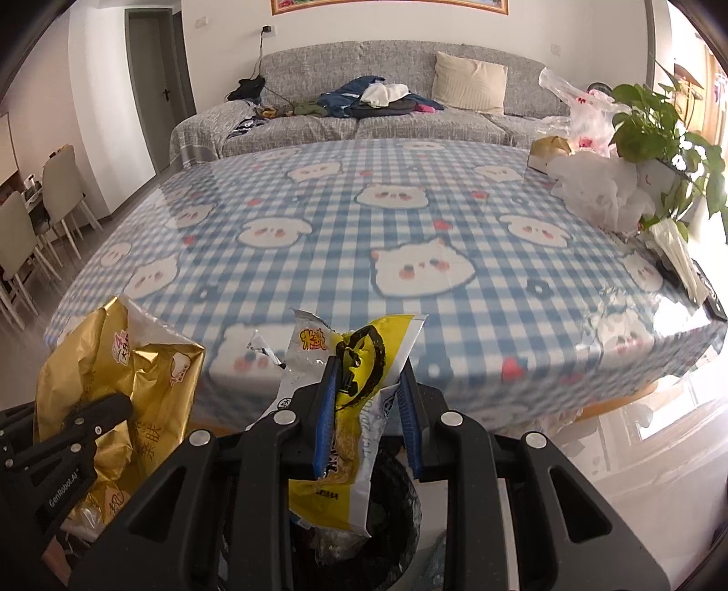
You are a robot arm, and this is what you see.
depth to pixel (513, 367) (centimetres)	19
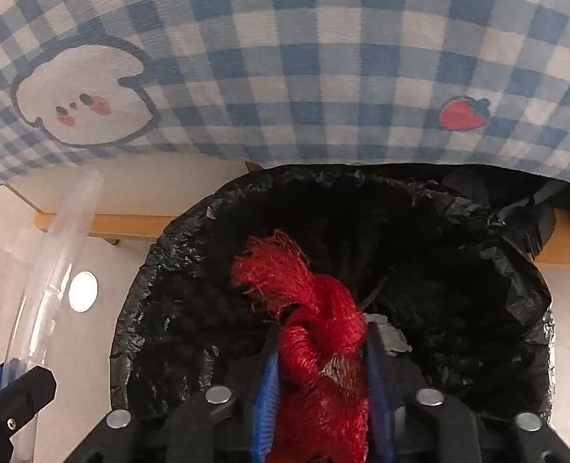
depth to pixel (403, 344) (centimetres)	34
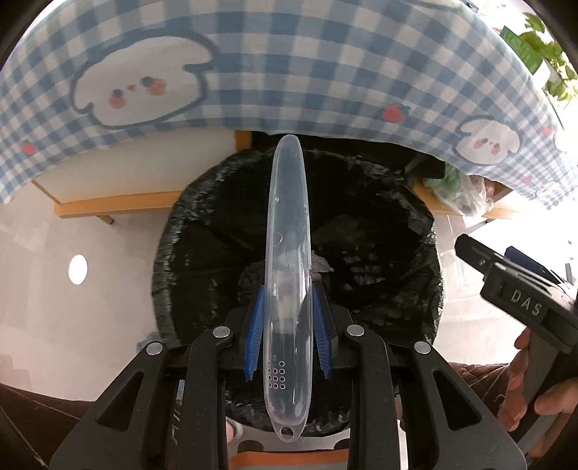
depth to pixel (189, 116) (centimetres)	14
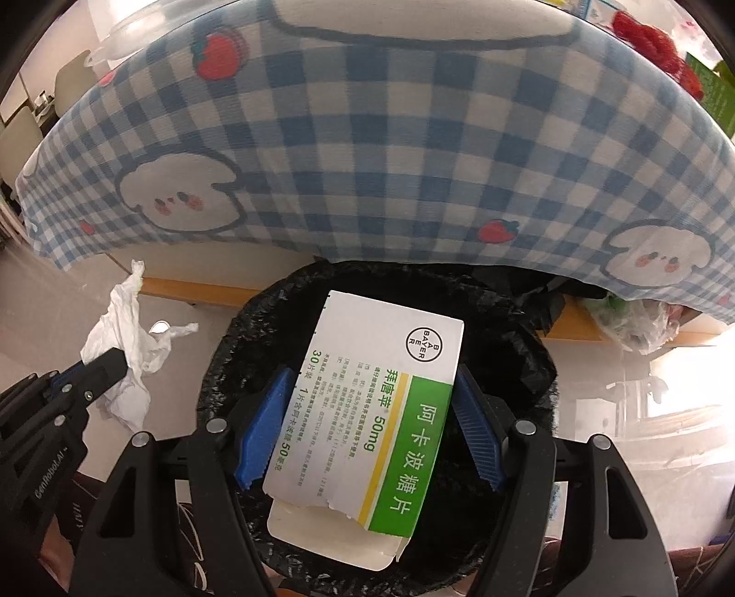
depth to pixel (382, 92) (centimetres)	8
